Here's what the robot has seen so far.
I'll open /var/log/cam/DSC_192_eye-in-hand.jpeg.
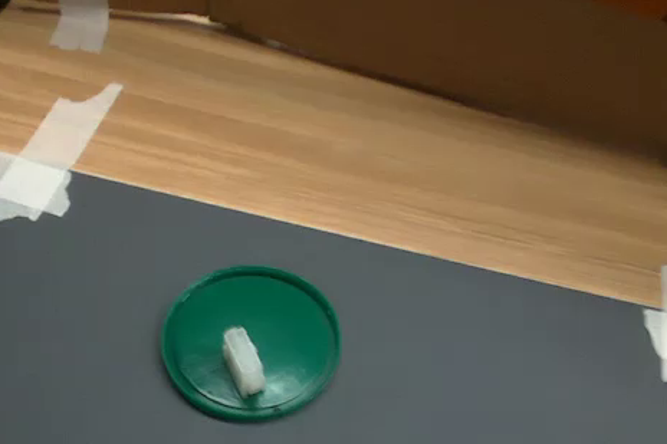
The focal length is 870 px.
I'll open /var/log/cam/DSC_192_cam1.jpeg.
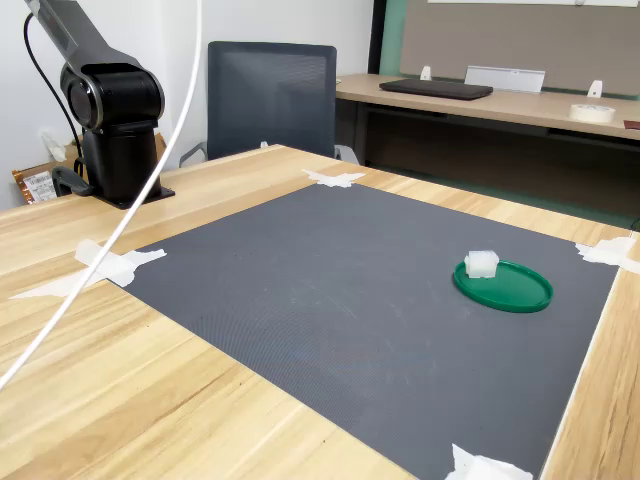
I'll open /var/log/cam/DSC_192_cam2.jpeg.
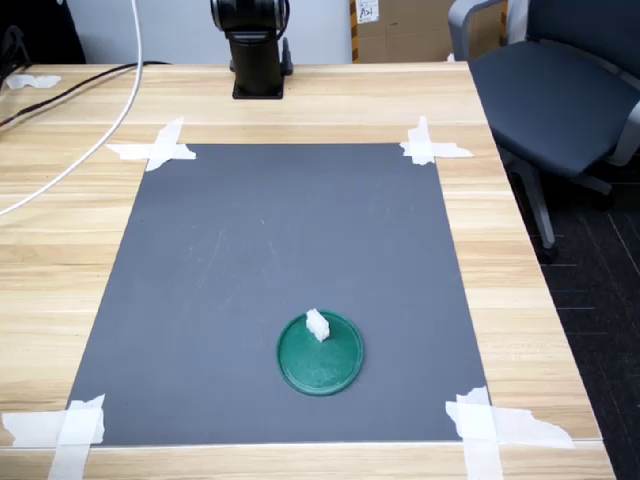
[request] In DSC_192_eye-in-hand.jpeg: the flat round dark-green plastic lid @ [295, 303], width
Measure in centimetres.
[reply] 9.0 cm.
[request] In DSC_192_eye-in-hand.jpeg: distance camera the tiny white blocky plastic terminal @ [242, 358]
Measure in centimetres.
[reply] 40.6 cm.
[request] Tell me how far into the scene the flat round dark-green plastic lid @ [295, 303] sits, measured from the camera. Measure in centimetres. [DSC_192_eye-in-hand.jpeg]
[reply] 45.2 cm.
